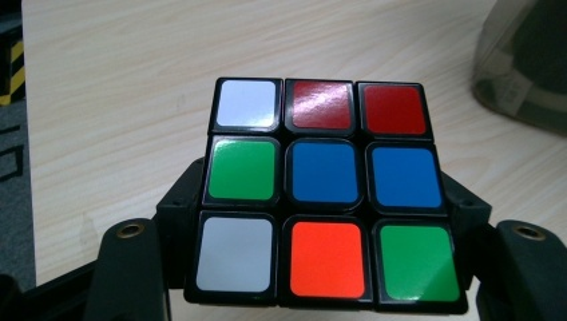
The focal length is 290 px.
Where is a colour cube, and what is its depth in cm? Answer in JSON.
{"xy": [321, 224], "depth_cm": 7.0}
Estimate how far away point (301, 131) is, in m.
0.080
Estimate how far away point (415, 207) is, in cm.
7.1
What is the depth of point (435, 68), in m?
0.255
